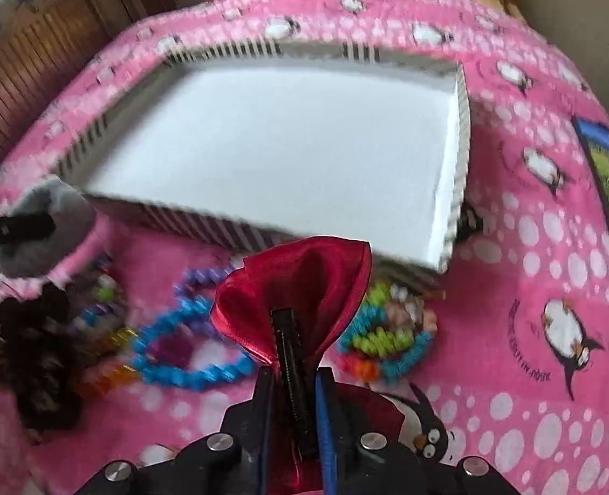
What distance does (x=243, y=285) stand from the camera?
12.3 cm

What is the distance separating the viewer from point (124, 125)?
12.24 inches

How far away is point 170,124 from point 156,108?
53 millimetres

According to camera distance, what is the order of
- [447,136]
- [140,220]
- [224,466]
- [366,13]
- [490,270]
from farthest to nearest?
1. [366,13]
2. [447,136]
3. [140,220]
4. [490,270]
5. [224,466]

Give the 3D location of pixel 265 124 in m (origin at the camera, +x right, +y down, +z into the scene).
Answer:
(-0.032, -0.106, 0.271)

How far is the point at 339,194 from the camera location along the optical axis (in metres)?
0.219

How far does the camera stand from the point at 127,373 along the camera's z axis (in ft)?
0.550

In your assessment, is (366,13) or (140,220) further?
(366,13)

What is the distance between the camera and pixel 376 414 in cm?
11.1

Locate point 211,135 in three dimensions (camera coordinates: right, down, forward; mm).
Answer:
(-80, -100, 275)

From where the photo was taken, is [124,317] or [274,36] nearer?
[124,317]

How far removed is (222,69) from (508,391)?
1.330 feet

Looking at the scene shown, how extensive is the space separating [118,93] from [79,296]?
0.331 meters

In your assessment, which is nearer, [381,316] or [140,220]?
[381,316]

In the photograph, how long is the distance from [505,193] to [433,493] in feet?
0.694

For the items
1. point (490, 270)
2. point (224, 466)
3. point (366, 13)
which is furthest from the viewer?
point (366, 13)

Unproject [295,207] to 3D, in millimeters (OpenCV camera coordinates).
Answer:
(-6, -27, 217)

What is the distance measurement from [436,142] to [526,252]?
0.358 ft

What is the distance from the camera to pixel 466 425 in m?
0.134

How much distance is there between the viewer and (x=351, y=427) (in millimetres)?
79

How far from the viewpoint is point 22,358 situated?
0.481ft

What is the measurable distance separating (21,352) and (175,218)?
137mm

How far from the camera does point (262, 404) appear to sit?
8.8cm
